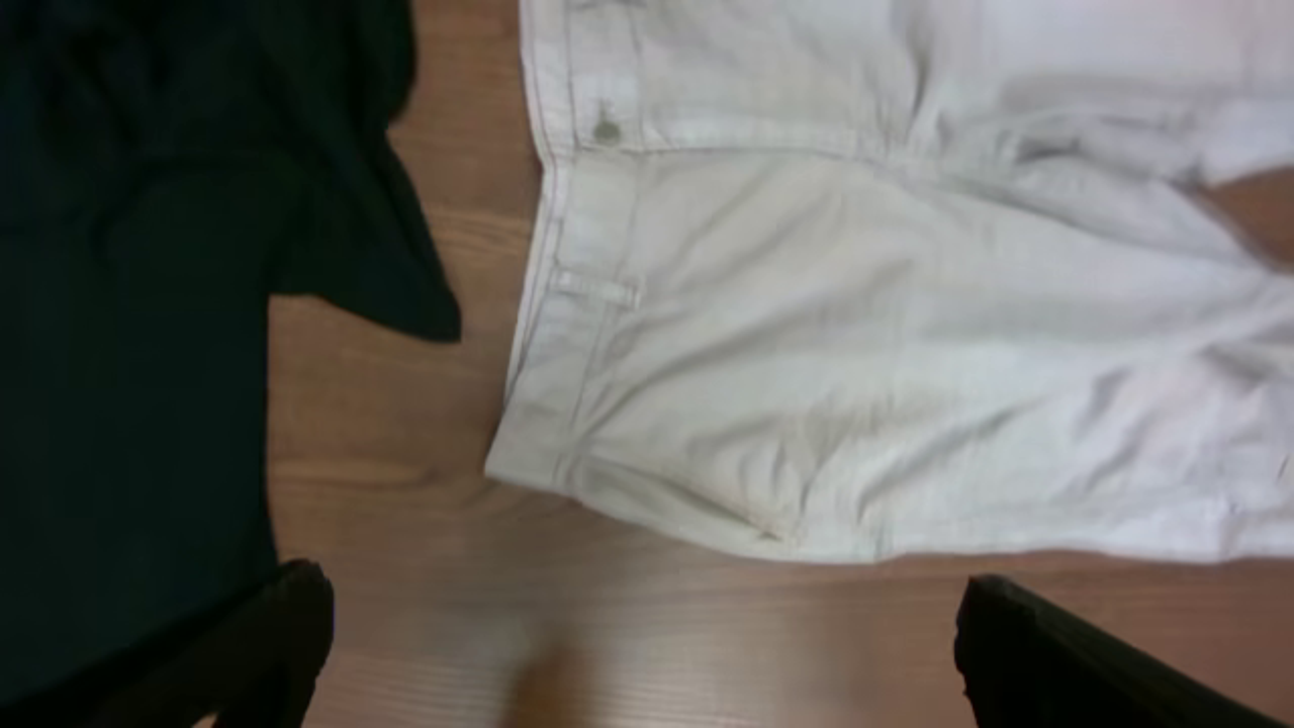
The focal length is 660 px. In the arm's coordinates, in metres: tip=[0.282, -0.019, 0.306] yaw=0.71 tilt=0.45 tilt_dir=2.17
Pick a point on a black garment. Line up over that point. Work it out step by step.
Black garment: pixel (209, 191)
Spot straight below the gripper: (621, 416)
Error right in the image: about -0.237 m
Error up in the image: about 0.130 m
Image right, in the arm's axes = (cos(yaw), sin(yaw)) = (cos(0.71), sin(0.71)) = (0.758, 0.652)
Image up, in the arm's axes = (-sin(yaw), cos(yaw)) = (-0.652, 0.758)
Move = error right * image right + error up * image up = -0.237 * (0.758, 0.652) + 0.130 * (-0.652, 0.758) = (-0.264, -0.056) m
Target = tip + move = (0.282, -0.019) + (-0.264, -0.056) = (0.018, -0.075) m
Length of the move = sqrt((-0.264)^2 + (-0.056)^2) = 0.270 m
Lined up before the move (within 0.02 m)? 0.270 >= 0.02, so no
